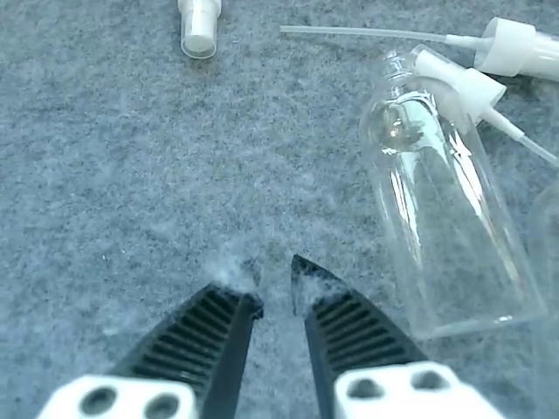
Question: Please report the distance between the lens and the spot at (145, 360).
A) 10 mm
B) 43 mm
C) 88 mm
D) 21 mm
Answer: C

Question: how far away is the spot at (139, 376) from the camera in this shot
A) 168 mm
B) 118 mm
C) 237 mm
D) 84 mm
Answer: D

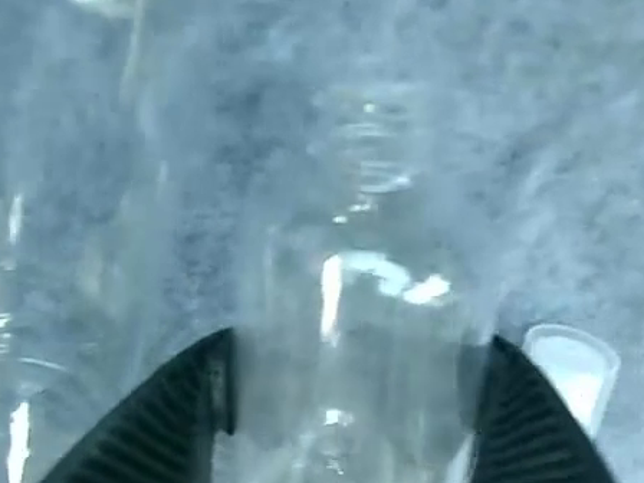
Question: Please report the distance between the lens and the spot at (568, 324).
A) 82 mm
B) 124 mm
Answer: B

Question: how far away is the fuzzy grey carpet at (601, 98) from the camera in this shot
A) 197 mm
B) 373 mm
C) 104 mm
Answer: C

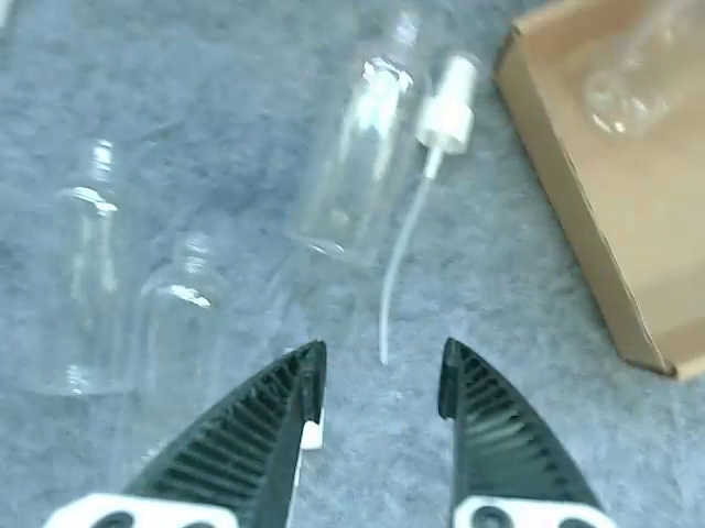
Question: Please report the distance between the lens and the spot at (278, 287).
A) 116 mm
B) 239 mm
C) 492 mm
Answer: B

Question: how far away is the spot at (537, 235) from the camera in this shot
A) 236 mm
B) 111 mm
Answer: A

